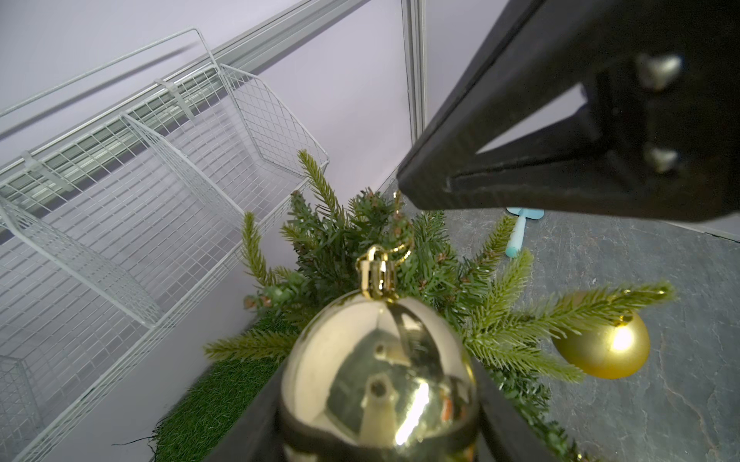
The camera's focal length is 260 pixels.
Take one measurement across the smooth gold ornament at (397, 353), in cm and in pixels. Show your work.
Physical span ≈ 5.0 cm
Endpoints: (291, 353), (466, 353)
Span in the image = 466 - 291 = 175 px
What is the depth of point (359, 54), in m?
0.515
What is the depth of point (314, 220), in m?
0.136
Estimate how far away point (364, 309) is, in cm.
7.5
